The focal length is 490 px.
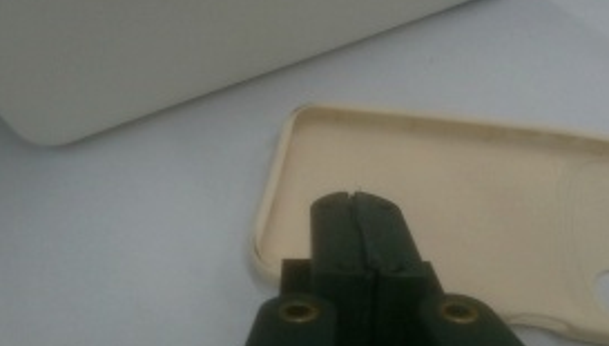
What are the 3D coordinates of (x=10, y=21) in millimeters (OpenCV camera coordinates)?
(-95, -49, 158)

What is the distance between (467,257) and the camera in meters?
0.17

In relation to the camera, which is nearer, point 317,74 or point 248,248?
point 248,248

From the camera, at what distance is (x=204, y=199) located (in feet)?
0.63

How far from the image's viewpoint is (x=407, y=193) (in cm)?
18.8

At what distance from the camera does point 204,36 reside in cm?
19.3

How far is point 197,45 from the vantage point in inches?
7.67

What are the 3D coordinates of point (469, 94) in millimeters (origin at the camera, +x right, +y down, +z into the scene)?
(73, -35, 217)

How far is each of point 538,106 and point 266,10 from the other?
0.12 metres

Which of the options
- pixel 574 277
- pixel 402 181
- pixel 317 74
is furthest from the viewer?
pixel 317 74

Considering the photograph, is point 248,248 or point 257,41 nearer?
point 248,248

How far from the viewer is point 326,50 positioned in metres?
0.23

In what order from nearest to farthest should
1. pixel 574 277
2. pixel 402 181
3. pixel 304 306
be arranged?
pixel 304 306 < pixel 574 277 < pixel 402 181

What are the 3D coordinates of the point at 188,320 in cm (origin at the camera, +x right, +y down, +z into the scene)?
(-4.0, 5.0, 16.3)

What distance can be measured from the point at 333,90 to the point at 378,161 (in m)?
0.04

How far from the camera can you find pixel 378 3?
220 millimetres

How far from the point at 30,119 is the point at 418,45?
173 mm

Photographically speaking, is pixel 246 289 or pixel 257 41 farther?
pixel 257 41

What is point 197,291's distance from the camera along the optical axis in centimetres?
16.9

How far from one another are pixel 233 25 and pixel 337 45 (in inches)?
2.22

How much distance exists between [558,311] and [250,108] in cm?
14.5

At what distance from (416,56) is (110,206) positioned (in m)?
0.15

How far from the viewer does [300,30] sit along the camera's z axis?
0.21m
